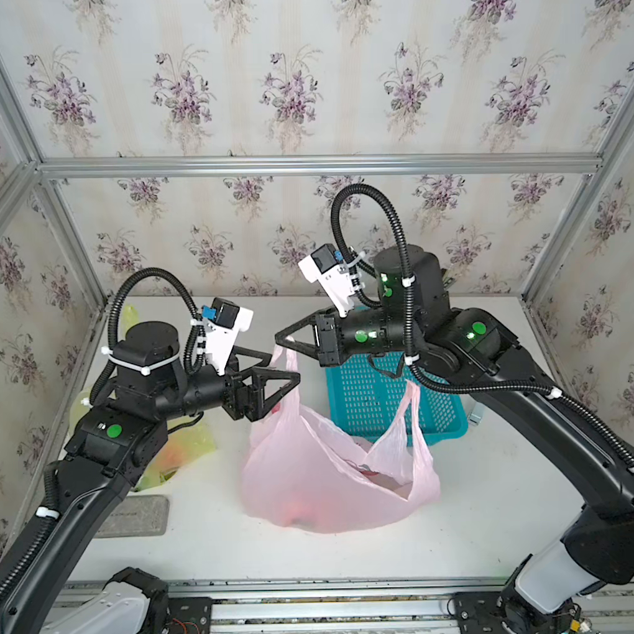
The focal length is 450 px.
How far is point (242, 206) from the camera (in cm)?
106.8
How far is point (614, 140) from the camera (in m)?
0.92
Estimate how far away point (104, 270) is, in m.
1.19
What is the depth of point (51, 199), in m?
0.99
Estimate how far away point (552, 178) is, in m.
1.02
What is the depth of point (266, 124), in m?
0.93
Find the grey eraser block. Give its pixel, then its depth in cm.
(144, 515), 82.0 cm
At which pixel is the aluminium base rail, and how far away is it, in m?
(253, 618), 0.755 m
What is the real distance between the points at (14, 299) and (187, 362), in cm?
58.5
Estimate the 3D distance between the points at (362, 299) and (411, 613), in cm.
55.2
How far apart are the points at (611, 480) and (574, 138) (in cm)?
81.2
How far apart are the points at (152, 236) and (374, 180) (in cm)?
54.5
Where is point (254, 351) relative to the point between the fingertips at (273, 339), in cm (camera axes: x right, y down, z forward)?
-3.0, 1.8, 3.7
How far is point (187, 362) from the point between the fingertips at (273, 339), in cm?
12.7
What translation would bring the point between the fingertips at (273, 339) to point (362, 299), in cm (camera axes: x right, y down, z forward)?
11.5, -5.0, -4.4
